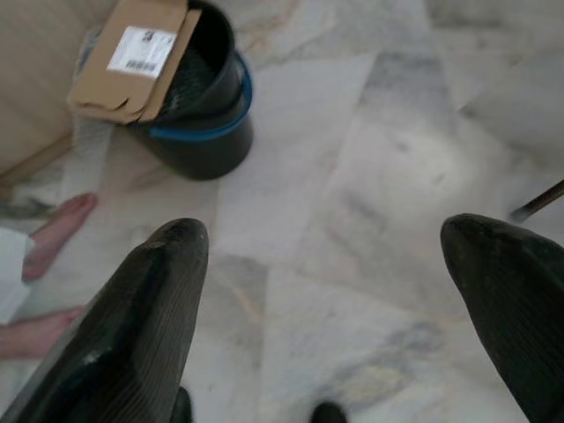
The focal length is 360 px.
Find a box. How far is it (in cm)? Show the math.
Position in the image: (122, 84)
Edge pixels: (98, 42), (174, 75)
Span in the image = sqrt((174 - 98)^2 + (75 - 42)^2) = 83 px
Physical span: about 15.4 cm
Depth = focal length * physical span / span in the image = 360 * 15.4 / 83 = 66.8 cm
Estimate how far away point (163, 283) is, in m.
0.067
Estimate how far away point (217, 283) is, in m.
0.783
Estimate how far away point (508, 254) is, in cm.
7.2
